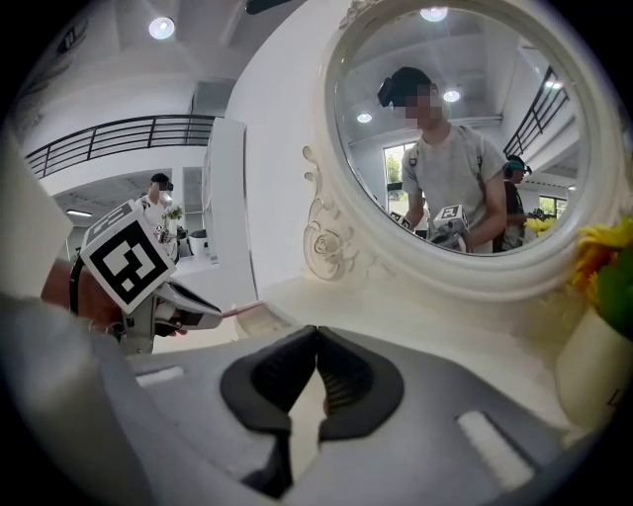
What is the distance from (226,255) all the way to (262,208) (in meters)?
0.505

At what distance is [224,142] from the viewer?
863 millimetres

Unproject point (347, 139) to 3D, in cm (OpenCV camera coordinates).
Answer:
(6.2, -23.9, 26.6)

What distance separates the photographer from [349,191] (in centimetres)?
24.0

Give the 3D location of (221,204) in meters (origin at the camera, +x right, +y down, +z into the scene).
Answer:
(-0.699, -0.357, 0.935)

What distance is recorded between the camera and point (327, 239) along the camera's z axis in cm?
29.2

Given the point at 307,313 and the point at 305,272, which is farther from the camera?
the point at 305,272

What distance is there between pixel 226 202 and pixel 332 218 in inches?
39.74

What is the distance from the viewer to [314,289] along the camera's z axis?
0.324 m

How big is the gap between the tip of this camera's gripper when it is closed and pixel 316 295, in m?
0.192

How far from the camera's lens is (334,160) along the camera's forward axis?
0.249 meters

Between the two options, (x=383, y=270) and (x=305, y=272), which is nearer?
(x=383, y=270)

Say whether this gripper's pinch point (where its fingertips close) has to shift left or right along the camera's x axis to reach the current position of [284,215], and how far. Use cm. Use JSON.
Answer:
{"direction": "left", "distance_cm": 13.4}

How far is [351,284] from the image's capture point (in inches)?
11.42

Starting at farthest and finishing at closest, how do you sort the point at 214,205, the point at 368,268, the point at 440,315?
the point at 214,205 → the point at 368,268 → the point at 440,315

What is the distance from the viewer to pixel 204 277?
90.9cm

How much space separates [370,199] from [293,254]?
0.414m

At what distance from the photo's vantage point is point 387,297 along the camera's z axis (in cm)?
23.8

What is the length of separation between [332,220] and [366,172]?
0.114 meters

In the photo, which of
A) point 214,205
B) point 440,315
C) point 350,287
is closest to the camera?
point 440,315

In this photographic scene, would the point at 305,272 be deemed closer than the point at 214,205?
Yes

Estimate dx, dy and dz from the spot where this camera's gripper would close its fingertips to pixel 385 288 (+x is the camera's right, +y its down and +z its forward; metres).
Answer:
(0.121, 0.006, 0.132)

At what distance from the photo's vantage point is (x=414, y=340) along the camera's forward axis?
0.489ft

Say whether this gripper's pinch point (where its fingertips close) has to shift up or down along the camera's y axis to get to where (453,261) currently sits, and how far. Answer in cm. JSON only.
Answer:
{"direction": "up", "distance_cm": 4.3}

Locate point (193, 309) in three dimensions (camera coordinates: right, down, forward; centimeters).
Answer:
(-14.7, 6.7, 14.0)

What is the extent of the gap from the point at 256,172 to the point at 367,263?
0.888 meters

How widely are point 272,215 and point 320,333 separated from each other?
68.6 cm
